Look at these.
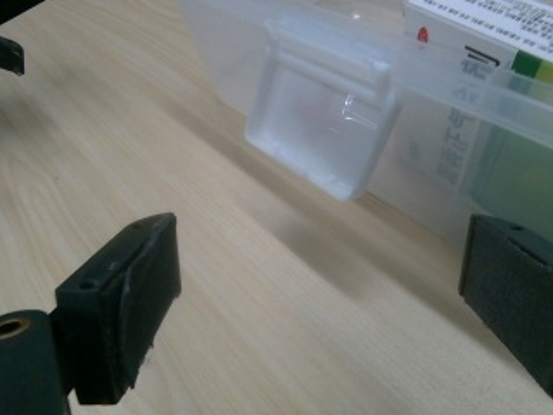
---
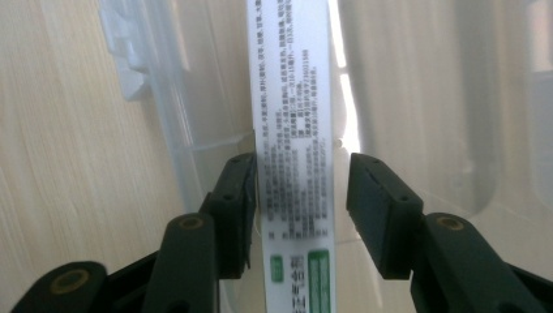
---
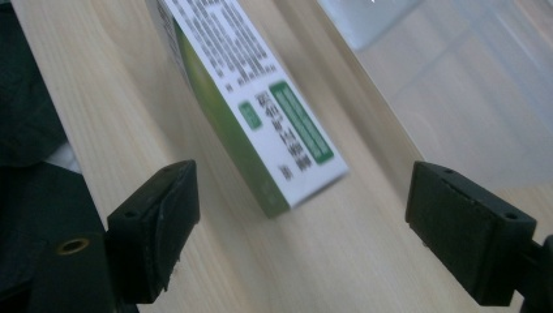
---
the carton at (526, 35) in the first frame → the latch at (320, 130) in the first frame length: 7.8 cm
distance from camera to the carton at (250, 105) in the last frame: 10.2 cm
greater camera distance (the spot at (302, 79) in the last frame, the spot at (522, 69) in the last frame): the spot at (522, 69) in the last frame
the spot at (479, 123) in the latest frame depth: 23.8 cm
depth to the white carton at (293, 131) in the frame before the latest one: 9.9 cm
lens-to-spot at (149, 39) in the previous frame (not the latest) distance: 18.3 cm
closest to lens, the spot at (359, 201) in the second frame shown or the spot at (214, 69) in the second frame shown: the spot at (359, 201) in the second frame shown
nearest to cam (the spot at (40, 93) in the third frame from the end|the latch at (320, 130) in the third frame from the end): the latch at (320, 130) in the third frame from the end
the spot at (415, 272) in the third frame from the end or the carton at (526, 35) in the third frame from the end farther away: the spot at (415, 272) in the third frame from the end
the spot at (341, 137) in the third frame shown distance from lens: 21.2 cm
